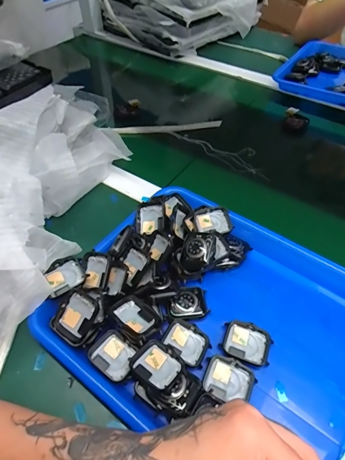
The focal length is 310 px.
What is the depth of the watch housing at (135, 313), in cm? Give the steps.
Edge pixels: (116, 302), (155, 331)
Physical size ≈ 4.8 cm
Size in the image = √((155 − 116)² + (331 − 302)²) = 49 px
Depth = focal length × physical size / size in the image = 310 × 4.8 / 49 = 30.4 cm
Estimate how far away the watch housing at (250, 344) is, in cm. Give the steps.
Edge pixels: (223, 337), (269, 348)
Physical size ≈ 4.8 cm
Size in the image = √((269 − 223)² + (348 − 337)²) = 47 px
Depth = focal length × physical size / size in the image = 310 × 4.8 / 47 = 31.7 cm
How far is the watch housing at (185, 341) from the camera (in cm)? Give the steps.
Edge pixels: (169, 326), (204, 356)
Physical size ≈ 4.6 cm
Size in the image = √((204 − 169)² + (356 − 326)²) = 46 px
Depth = focal length × physical size / size in the image = 310 × 4.6 / 46 = 31.0 cm
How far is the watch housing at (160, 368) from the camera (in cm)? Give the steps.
Edge pixels: (133, 356), (173, 384)
Physical size ≈ 4.4 cm
Size in the image = √((173 − 133)² + (384 − 356)²) = 49 px
Depth = focal length × physical size / size in the image = 310 × 4.4 / 49 = 27.8 cm
